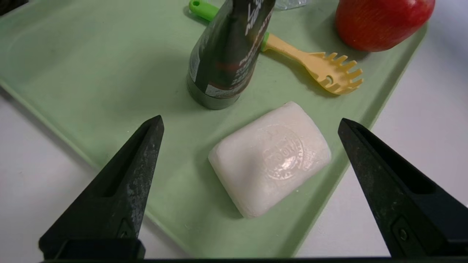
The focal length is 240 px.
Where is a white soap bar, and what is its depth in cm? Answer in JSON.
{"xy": [265, 159], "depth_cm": 16.8}
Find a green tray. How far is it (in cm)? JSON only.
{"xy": [95, 53], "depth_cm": 18.5}
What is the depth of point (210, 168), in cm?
18.4
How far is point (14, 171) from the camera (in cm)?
15.2
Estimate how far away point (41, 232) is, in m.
0.147
